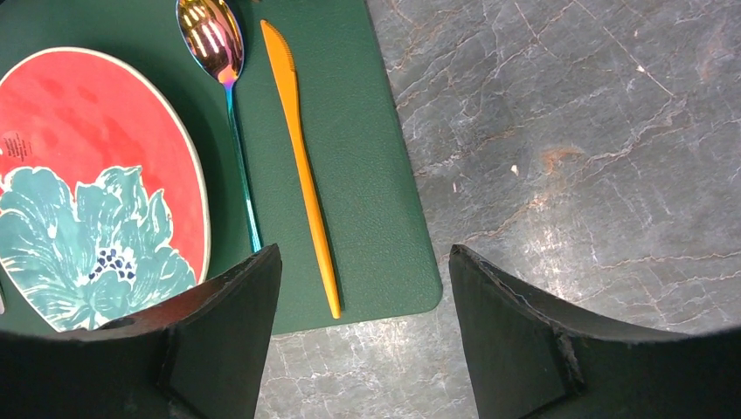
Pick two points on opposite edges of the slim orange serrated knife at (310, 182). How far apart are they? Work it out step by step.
Real size ≈ 18.0 cm
Edges: (273, 27), (340, 307)
Size in the image = √((340 - 273)² + (307 - 27)²) = 288 px
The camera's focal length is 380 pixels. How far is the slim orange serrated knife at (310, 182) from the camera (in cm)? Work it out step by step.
Distance from the camera = focal length × real size / size in the image = 380 × 18.0 / 288 = 23.8 cm
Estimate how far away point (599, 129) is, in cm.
18.9
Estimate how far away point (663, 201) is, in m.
0.185
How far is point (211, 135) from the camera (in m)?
0.255
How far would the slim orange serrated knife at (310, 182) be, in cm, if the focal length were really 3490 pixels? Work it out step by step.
Distance from the camera = focal length × real size / size in the image = 3490 × 18.0 / 288 = 218.1 cm
